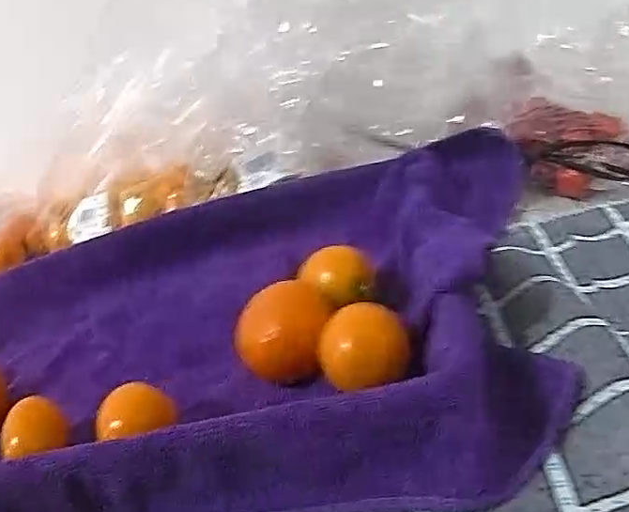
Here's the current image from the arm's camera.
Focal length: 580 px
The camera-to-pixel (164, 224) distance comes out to 356 millimetres.
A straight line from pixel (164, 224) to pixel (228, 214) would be 43 millimetres long.
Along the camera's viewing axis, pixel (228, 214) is 349 millimetres out.
